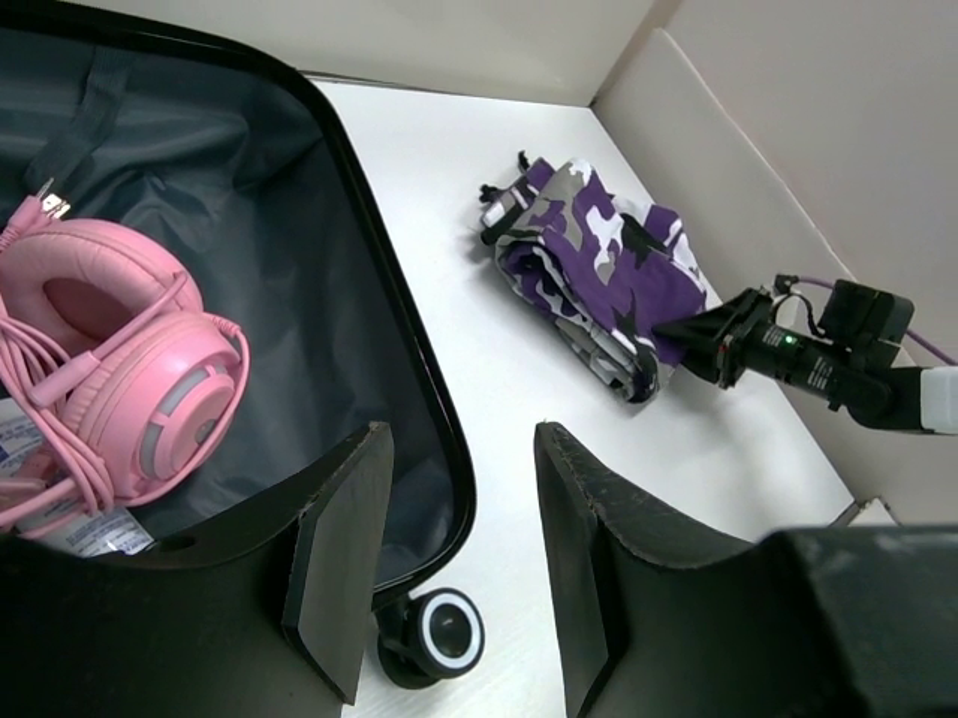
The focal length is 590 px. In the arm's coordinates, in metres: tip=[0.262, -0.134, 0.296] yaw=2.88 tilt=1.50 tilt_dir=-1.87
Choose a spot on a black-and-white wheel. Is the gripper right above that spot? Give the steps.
Black-and-white wheel: pixel (446, 636)
Where the gripper would land: (254, 629)
Offset right in the picture: about 0.111 m
Offset up in the picture: about -0.002 m
Picture right, in the arm's axes = (cos(yaw), sin(yaw)) = (cos(2.88), sin(2.88)) = (-0.966, 0.259)
Picture up, in the arm's axes = (-sin(yaw), cos(yaw)) = (-0.259, -0.966)
Move = offset right * picture right + offset up * picture up = 0.111 * (-0.966, 0.259) + (-0.002) * (-0.259, -0.966) = (-0.107, 0.031) m
Target = tip + move = (0.262, -0.134) + (-0.107, 0.031) = (0.155, -0.103) m
Distance to move = sqrt((-0.107)^2 + 0.031^2) = 0.111 m
Lined up (within 0.02 m)? 0.111 >= 0.02, so no
